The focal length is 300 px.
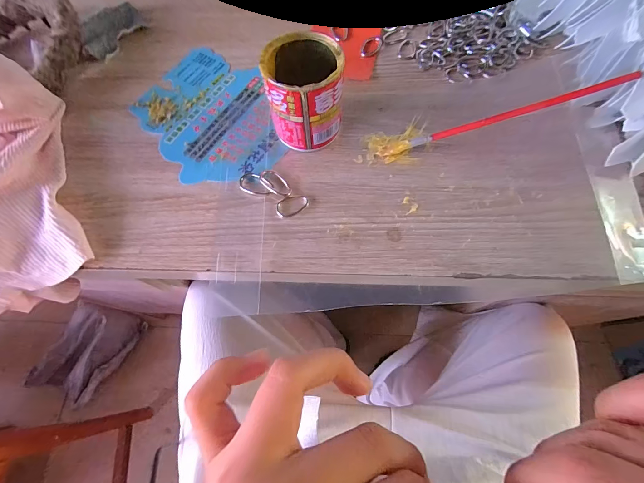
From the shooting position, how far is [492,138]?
0.921 feet

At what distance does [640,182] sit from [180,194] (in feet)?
1.334

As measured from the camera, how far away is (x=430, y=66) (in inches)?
12.59

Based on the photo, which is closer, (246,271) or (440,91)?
(246,271)

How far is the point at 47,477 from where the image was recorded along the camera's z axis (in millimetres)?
531

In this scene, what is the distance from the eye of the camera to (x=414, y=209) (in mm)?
261

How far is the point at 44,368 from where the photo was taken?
0.862m

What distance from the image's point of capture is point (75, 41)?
312 mm

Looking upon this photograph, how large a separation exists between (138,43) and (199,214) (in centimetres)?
24.6

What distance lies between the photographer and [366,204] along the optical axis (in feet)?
0.865

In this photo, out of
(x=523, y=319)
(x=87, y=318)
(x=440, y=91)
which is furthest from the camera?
(x=87, y=318)

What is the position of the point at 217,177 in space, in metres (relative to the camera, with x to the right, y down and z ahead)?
(-0.096, -0.059, 0.279)

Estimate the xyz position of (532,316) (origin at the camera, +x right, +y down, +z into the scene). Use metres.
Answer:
(0.335, 0.119, 0.484)

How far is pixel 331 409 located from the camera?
0.386 m

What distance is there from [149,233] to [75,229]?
0.183ft

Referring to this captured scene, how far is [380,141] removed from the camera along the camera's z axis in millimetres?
286

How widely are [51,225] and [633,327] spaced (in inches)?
45.62

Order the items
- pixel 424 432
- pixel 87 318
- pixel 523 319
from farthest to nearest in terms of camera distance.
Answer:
pixel 87 318 → pixel 523 319 → pixel 424 432

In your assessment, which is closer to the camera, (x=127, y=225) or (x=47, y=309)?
(x=127, y=225)

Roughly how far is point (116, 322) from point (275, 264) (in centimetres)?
91.9

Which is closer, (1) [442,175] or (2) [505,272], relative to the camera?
(2) [505,272]

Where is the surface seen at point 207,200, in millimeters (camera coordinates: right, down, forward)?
(-102, -36, 269)

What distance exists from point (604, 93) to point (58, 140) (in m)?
0.516
